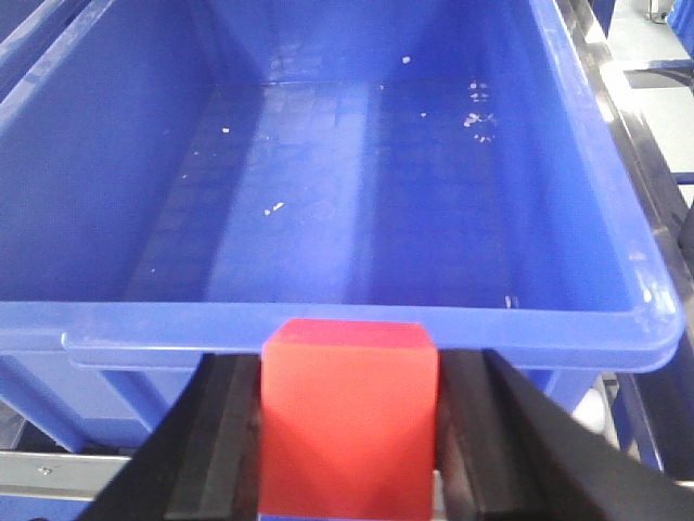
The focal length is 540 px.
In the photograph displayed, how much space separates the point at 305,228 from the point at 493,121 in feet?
0.781

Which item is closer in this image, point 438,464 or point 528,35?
point 438,464

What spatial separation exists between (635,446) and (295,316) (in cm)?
28.3

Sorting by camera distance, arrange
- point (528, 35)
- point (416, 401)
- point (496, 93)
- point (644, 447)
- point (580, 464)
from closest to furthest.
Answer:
point (580, 464) → point (416, 401) → point (644, 447) → point (528, 35) → point (496, 93)

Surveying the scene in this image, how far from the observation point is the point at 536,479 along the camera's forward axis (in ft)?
0.252

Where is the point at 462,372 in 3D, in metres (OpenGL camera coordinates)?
(0.022, -0.025, -0.101)

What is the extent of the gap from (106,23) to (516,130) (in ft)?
1.108

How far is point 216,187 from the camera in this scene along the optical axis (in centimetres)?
52.8

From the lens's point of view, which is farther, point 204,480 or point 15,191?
point 15,191

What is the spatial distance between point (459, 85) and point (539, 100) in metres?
0.280

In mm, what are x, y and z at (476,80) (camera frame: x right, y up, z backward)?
(149, 185, -616)

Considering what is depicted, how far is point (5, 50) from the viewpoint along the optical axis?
393 mm

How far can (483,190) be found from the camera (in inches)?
19.54

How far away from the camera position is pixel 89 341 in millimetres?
217

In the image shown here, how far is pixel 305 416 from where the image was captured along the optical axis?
98 millimetres

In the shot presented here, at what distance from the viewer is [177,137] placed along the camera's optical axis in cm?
54.6

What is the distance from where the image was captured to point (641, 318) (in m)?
0.201
